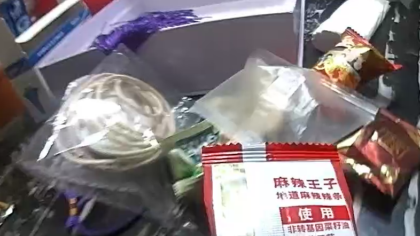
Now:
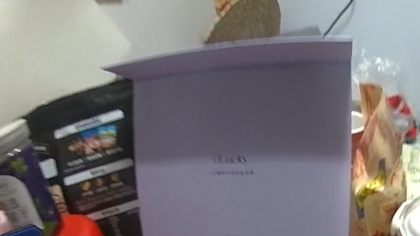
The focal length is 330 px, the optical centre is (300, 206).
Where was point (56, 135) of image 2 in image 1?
out of view
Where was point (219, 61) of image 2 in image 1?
out of view
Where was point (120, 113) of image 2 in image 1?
out of view
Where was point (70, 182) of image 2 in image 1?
out of view
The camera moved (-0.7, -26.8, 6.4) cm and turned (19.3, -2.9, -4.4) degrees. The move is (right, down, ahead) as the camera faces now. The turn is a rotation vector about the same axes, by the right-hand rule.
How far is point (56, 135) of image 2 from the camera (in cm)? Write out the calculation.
In image 1: out of view, so can't triangulate
Depth: about 28.6 cm
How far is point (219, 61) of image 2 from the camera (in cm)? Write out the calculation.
In image 1: out of view, so can't triangulate
Depth: about 26.9 cm
